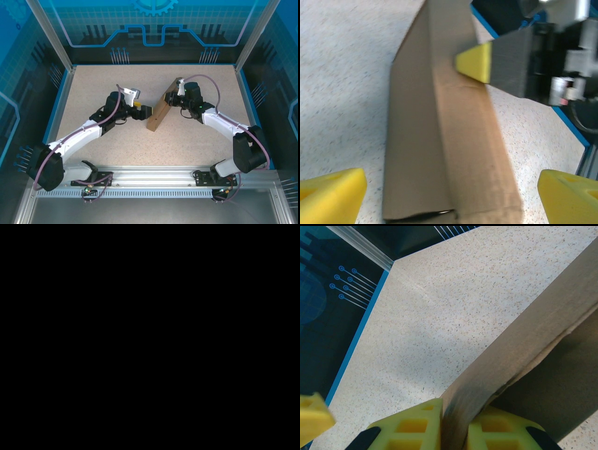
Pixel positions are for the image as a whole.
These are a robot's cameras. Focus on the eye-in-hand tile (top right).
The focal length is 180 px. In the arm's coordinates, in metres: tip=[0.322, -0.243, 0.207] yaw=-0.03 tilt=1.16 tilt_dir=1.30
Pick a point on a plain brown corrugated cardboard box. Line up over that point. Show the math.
Plain brown corrugated cardboard box: at (440, 140)
Where the gripper would land: (378, 214)
Gap right in the image ~ 0.012 m
Gap up in the image ~ 0.042 m
Image right, in the arm's axes = (cos(yaw), sin(yaw)) = (cos(-0.03), sin(-0.03)) = (1.000, -0.030)
Image up, in the arm's axes = (-sin(yaw), cos(yaw)) = (0.030, 1.000)
Move = gap right * image right + gap up * image up = 0.012 * (1.000, -0.030) + 0.042 * (0.030, 1.000) = (0.013, 0.042) m
New position = tip + move = (0.322, -0.243) + (0.013, 0.042) = (0.335, -0.201) m
Length of the move = sqrt(0.013**2 + 0.042**2) = 0.044 m
Lined up to begin with (within 0.02 m)? 0.044 >= 0.02, so no
